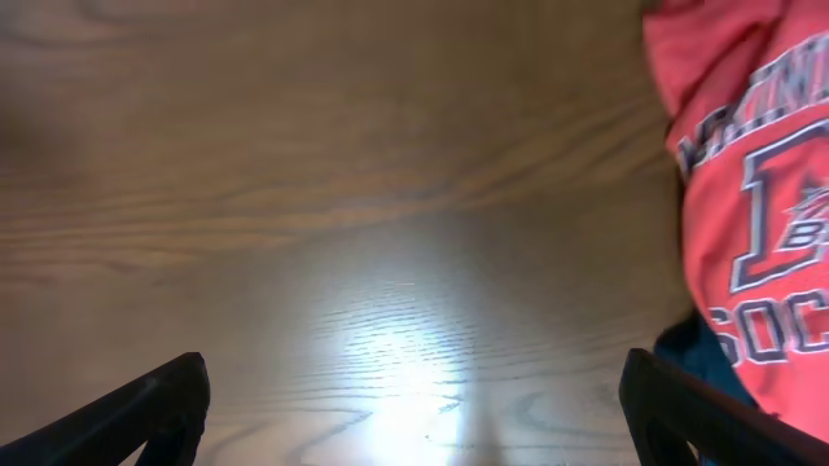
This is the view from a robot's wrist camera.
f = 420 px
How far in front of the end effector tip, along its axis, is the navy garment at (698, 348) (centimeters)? 19.5 cm
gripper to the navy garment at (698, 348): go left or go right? right
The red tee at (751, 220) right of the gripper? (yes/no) yes
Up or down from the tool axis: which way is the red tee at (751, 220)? down
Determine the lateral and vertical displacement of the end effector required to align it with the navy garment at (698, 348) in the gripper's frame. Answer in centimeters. right 23.0 cm / down 15.4 cm
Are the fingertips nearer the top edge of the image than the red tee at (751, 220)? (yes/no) no
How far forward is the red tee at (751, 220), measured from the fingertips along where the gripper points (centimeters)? 21.0 cm
